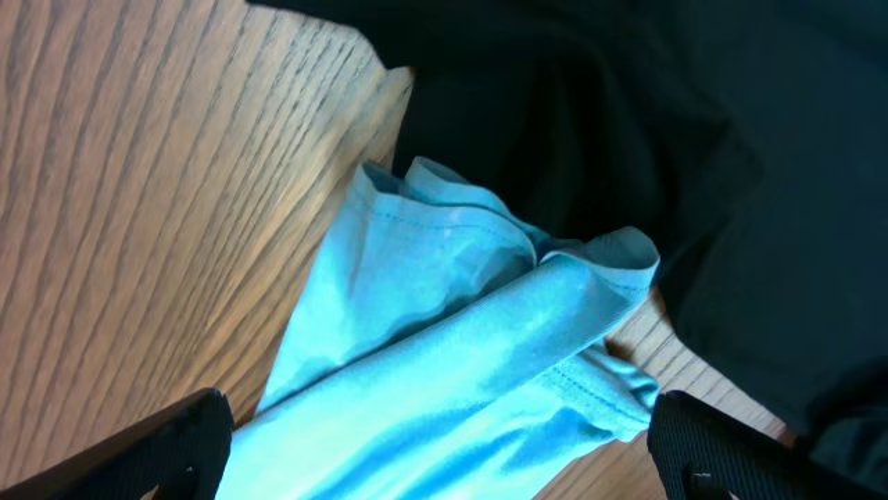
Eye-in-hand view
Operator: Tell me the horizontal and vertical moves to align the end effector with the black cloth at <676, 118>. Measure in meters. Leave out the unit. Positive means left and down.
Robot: [-0.083, -0.047]
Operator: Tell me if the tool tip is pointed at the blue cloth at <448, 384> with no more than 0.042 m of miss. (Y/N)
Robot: N
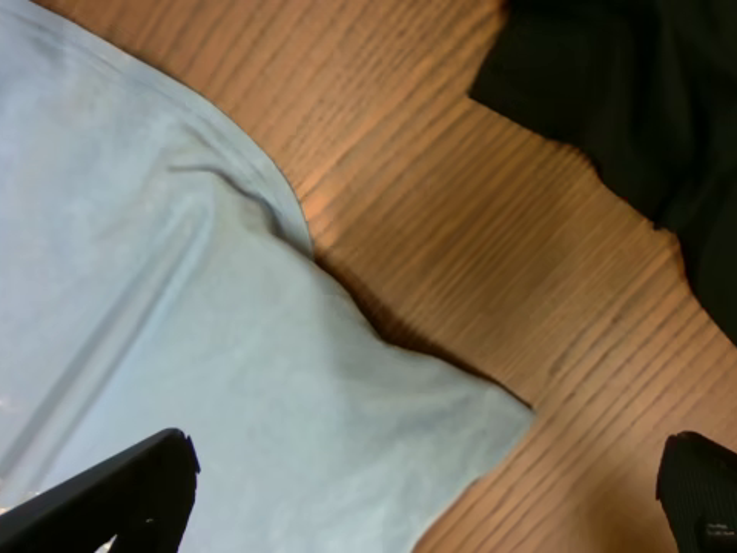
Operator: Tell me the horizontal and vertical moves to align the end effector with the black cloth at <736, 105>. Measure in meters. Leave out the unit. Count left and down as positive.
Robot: [-0.140, -0.048]
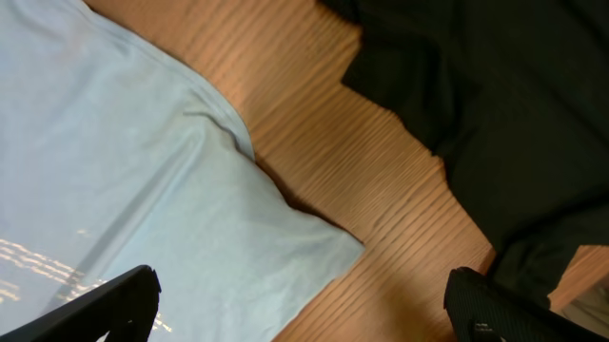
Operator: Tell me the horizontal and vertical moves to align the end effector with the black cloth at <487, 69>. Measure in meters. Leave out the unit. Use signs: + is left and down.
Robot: [-0.180, -0.036]
